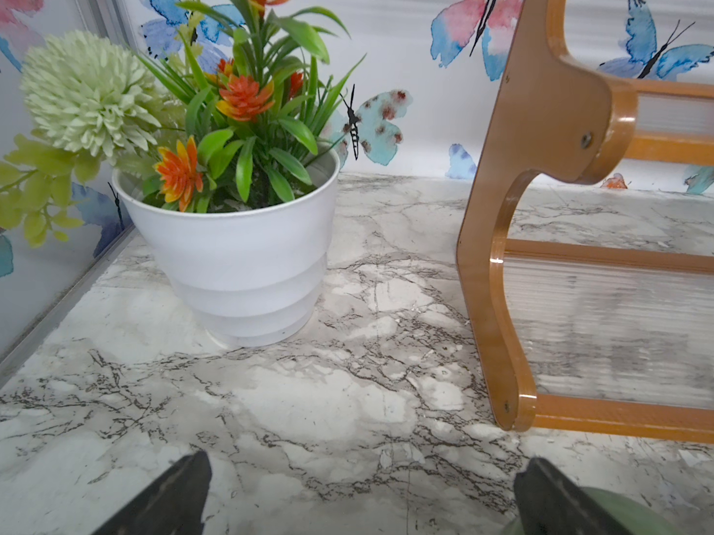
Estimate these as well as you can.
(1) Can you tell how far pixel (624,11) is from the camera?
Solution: 38.5 centimeters.
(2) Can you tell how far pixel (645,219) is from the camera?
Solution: 42.1 centimeters.
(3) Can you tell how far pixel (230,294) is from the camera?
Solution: 19.3 centimeters.
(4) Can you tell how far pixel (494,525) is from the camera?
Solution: 16.7 centimeters.
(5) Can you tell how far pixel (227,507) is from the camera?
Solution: 16.8 centimeters.
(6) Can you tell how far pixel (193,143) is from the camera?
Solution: 16.3 centimeters.
